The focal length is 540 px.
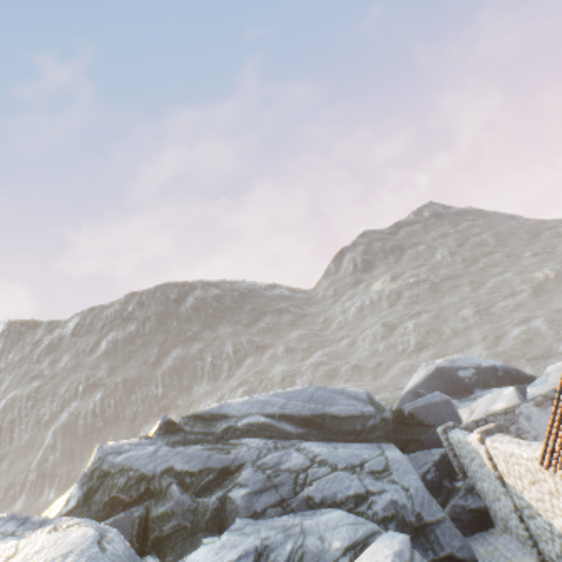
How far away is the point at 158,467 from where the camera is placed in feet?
64.1

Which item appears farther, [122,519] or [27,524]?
[122,519]

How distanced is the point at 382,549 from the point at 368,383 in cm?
5226

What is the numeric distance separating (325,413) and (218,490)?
20.1ft

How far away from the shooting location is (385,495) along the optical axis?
679 inches

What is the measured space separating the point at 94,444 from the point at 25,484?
9.80 m

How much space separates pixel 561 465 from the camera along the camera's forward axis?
8800 millimetres

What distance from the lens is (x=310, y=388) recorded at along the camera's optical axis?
2575 centimetres

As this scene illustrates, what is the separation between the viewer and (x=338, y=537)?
43.9 feet

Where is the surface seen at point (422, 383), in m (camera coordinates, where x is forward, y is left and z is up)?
(31.07, -7.64, -5.34)

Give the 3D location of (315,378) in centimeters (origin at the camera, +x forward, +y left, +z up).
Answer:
(7136, -411, -1181)

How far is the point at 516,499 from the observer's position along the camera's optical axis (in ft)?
47.5

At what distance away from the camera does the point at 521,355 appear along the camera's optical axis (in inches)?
2136

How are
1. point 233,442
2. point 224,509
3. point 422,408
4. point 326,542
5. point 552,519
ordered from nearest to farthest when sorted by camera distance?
point 552,519, point 326,542, point 224,509, point 233,442, point 422,408

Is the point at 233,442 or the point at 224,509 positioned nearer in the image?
the point at 224,509

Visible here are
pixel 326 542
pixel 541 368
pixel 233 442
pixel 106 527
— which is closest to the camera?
pixel 326 542

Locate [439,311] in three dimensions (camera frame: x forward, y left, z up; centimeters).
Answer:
(8039, -2262, -381)

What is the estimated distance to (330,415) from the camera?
75.8ft

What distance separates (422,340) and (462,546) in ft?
185

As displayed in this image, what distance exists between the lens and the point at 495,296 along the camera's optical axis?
79301 millimetres

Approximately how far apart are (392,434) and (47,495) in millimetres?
67132

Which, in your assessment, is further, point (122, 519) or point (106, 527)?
point (122, 519)

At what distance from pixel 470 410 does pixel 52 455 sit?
232ft
